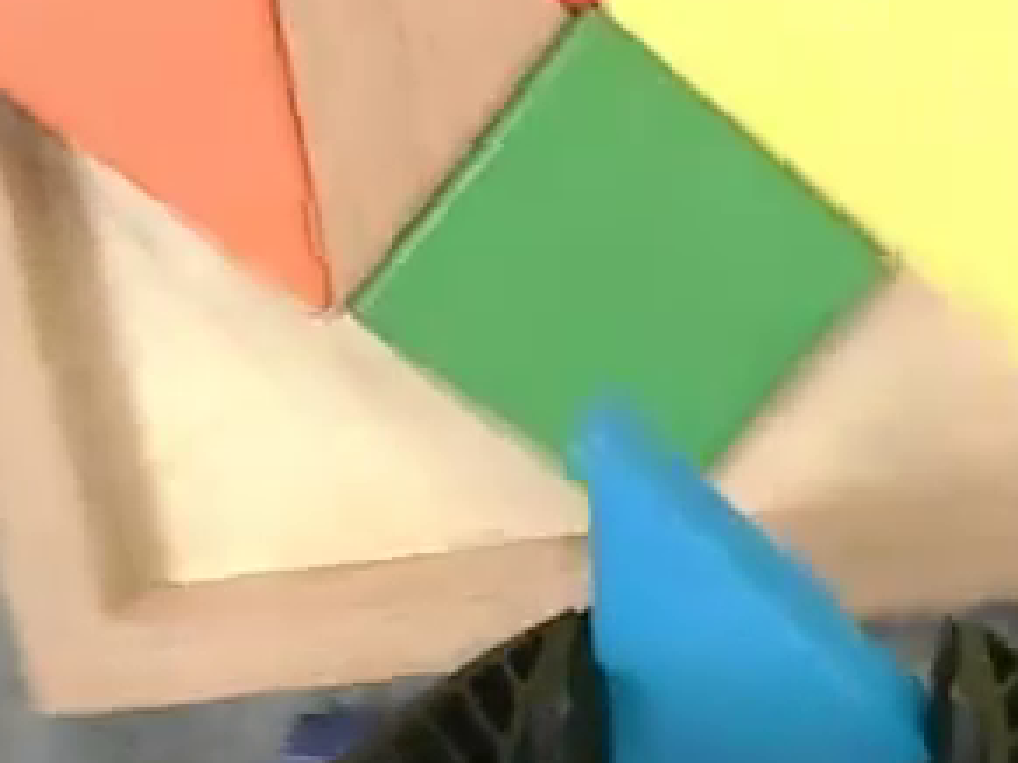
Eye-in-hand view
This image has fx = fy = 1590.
### Zoomed in at the top of this image and scrolling down, which of the blue triangle or the green square comes into view first?
the green square

### If a printed copy of the photo were rotated by 180 degrees twice, where would the blue triangle be, left or right?
right

### With 12 o'clock as straight ahead, which is closer to the direction of the blue triangle for a viewer in front of the camera looking back at it: 3 o'clock or 9 o'clock?
9 o'clock

### Cutting away the image from the bottom up, is the blue triangle gone before the green square?
yes

